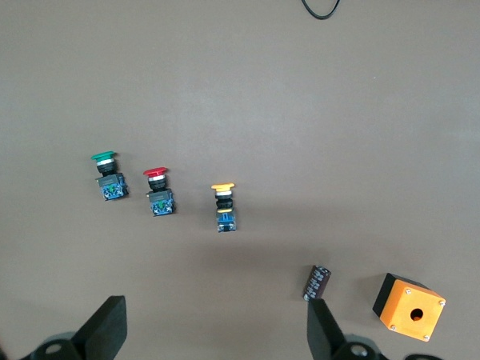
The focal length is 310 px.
lateral correction for the black capacitor @ (x=319, y=275) = right
fingertip approach offset of the black capacitor @ (x=319, y=275) = 355 millimetres
the yellow cap @ (x=226, y=187) forward separation from the fingertips along the tool axis = 350 millimetres
